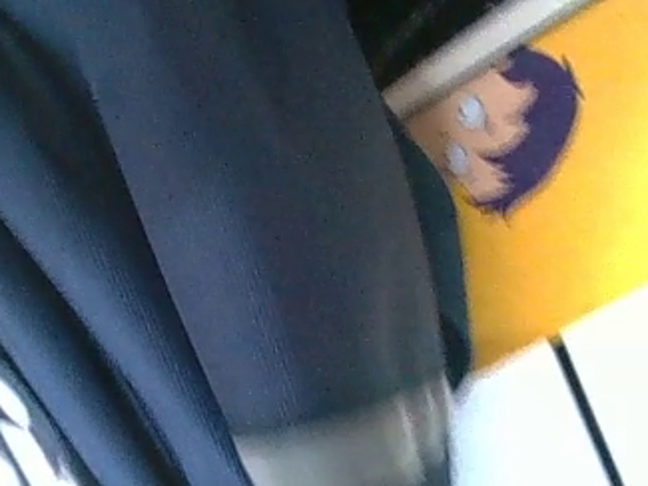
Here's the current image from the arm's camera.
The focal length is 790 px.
Q1. From the camera, how far is the point at 531,204? I need it in meters.
A1. 0.197

Q2. From the camera, how far is the yellow book at 599,172? I need it in meters.
A2. 0.187

Q3. From the camera, how far is the bag at 172,351? I need it in meters.
A3. 0.138

Q4. From the camera, how far is the point at 216,222? I need it in meters.
A4. 0.132

Q5. From the camera, how far is the point at 254,299? I need it in meters.
A5. 0.131

Q6. From the camera, how far is the point at 357,26? I need it in meters.
A6. 0.221

Q7. So how far away from us is the point at 531,224 in this picture? I need it in meters.
A7. 0.198

Q8. Is the point at 429,112 nearer the camera than the point at 288,411, or is it the reverse?
A8. point at 288,411

